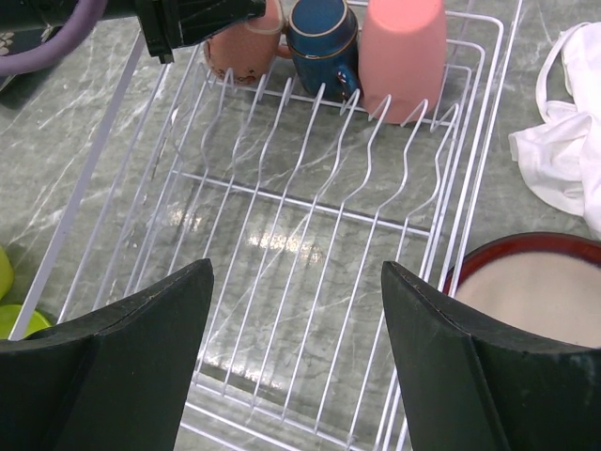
The actual distance between pixel (543, 123) and pixel (148, 248) is close to 43 cm.
Along the camera's viewing axis, pixel (331, 193) is 38 cm out.
Between pixel (105, 194) and pixel (585, 147), the one closer to the camera is pixel (585, 147).
From the viewpoint of this photo, pixel (543, 123) is 35 cm away.
